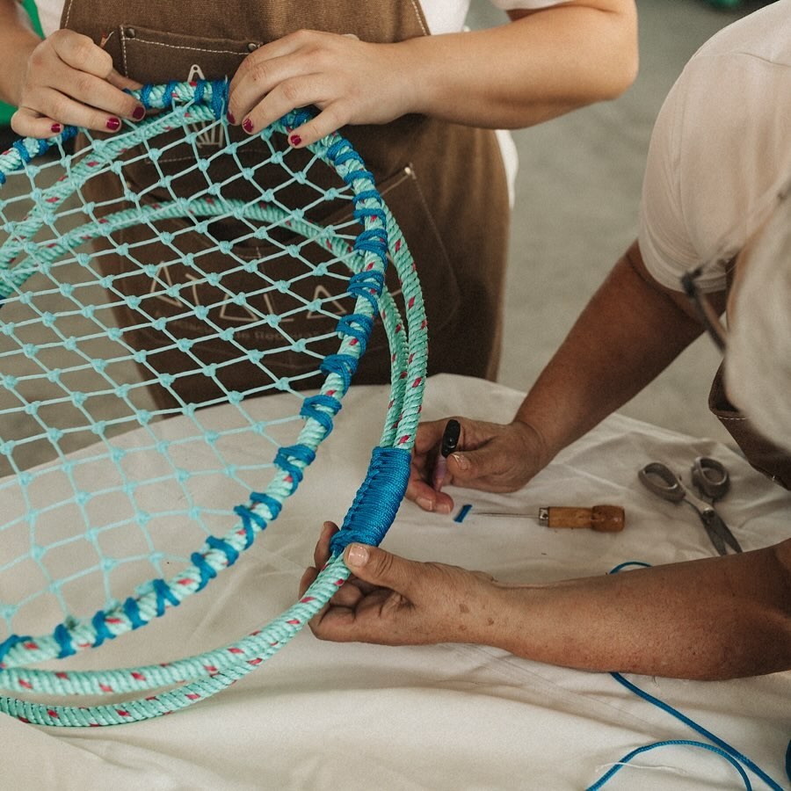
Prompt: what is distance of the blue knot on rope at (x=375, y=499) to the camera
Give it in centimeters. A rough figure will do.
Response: The camera is 98 cm from the blue knot on rope at (x=375, y=499).

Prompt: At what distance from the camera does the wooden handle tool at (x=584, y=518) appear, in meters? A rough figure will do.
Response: Looks like 1.15 m.

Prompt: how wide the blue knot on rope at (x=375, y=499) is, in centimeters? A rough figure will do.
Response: It's about 3 cm across.

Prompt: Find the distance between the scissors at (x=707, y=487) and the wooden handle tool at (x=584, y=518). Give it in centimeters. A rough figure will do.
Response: It's about 12 cm.

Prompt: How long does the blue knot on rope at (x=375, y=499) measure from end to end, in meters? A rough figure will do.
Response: I'd guess 0.09 m.

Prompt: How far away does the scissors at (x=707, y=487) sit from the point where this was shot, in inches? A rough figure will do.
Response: Estimated at 46 in.

